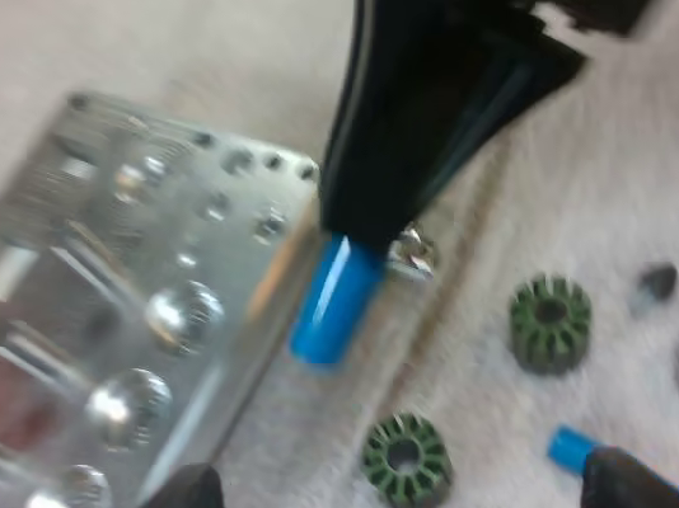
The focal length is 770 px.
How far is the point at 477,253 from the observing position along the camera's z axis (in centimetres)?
42.3

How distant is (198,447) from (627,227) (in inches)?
9.82

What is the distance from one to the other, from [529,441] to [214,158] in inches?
8.67

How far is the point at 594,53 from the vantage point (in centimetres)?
46.8

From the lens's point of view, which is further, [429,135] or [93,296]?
[93,296]

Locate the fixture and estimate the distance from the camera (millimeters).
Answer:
(111,314), 393 millimeters

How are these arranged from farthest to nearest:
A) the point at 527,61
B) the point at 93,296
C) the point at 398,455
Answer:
the point at 93,296, the point at 398,455, the point at 527,61

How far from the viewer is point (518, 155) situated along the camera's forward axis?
446 mm

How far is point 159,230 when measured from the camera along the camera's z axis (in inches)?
16.13

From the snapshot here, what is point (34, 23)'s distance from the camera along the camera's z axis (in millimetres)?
583

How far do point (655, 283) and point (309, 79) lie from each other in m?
0.250

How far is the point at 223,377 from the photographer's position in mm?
370

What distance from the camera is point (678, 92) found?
445 millimetres

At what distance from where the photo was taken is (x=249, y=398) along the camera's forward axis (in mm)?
413

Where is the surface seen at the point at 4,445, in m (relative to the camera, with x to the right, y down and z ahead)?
(-0.157, 0.090, 0.371)

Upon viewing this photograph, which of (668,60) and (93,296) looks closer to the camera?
(93,296)

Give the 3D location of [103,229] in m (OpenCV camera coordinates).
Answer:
(-0.125, -0.013, 0.419)

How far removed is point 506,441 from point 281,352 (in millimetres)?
128

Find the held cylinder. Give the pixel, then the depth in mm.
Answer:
(333, 300), 198 mm
